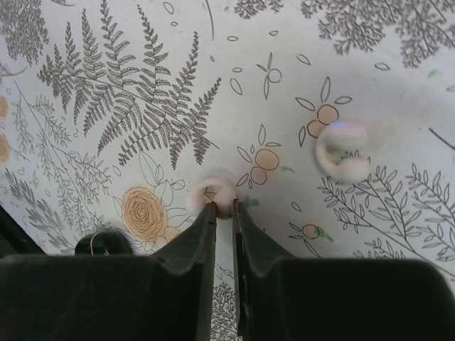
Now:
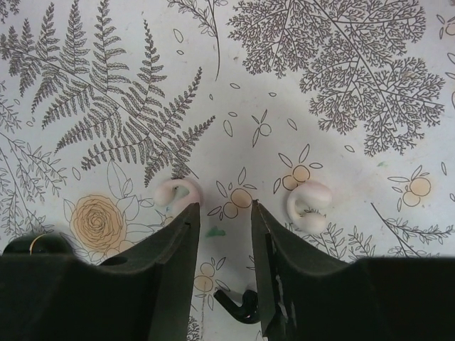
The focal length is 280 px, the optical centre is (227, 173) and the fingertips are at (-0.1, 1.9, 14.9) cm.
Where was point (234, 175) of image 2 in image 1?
[253, 135]
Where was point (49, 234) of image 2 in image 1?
[108, 230]
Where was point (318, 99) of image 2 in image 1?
[328, 18]
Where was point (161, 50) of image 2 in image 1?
[157, 28]
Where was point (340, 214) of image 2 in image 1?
[389, 153]
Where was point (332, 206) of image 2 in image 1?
[376, 144]
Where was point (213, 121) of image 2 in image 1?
[220, 83]
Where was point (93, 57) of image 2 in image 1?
[106, 58]
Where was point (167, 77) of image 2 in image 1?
[168, 54]
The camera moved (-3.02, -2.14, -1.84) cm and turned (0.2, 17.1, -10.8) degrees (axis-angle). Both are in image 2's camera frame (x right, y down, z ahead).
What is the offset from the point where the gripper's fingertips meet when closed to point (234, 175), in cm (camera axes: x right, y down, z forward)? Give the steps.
Match in image 1: (253, 135)
Lens distortion: small
Without the rotation = (253, 135) rotated by (-0.2, -17.1, 10.8) degrees = (176, 133)
Disparity in x = 176 − 234 = -58 px
Pixels from centre = 176 − 227 = -51 px
Depth = (focal length × move right − pixels from centre × move ahead) ÷ disparity = (280 × (-3.02) − (-51) × (-1.84)) ÷ (-58) = (-845.6 − 93.84) ÷ (-58) = -939.44 ÷ (-58) = 16.2 cm
Right of the camera = (x − centre x) × depth ÷ focal length = (234 − 227) × 16.2 ÷ 280 = 0.4 cm
Down from the camera = (y − centre y) × depth ÷ focal length = (175 − 173) × 16.2 ÷ 280 = 0.1 cm
From the fingertips = (right, down, depth) − fingertips = (0.4, 0.1, 16.2) − (-0.1, 1.9, 14.9) = (0.5, -1.8, 1.3) cm
Between the fingers? no
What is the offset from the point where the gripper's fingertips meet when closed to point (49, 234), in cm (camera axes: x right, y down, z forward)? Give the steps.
Match in image 1: (108, 230)
Lens distortion: small
Without the rotation = (108, 230) rotated by (-0.2, -17.1, 10.8) degrees = (-20, 206)
Disparity in x = -20 − 49 = -69 px
Pixels from centre = -20 − 227 = -247 px
Depth = (focal length × move right − pixels from centre × move ahead) ÷ disparity = (280 × (-3.02) − (-247) × (-1.84)) ÷ (-69) = (-845.6 − 454.48) ÷ (-69) = -1300.08 ÷ (-69) = 18.8 cm
Right of the camera = (x − centre x) × depth ÷ focal length = (49 − 227) × 18.8 ÷ 280 = -12.0 cm
Down from the camera = (y − centre y) × depth ÷ focal length = (234 − 173) × 18.8 ÷ 280 = 4.1 cm
From the fingertips = (right, down, depth) − fingertips = (-12.0, 4.1, 18.8) − (-0.1, 1.9, 14.9) = (-11.9, 2.2, 3.9) cm
Between the fingers? no
